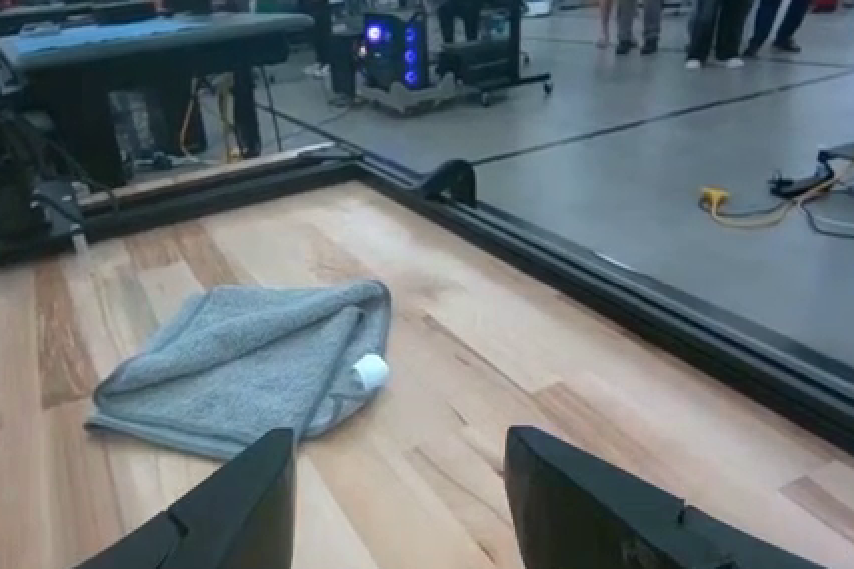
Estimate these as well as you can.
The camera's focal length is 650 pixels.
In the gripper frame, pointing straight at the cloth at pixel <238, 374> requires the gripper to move down.
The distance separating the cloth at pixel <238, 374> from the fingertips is 12 inches.
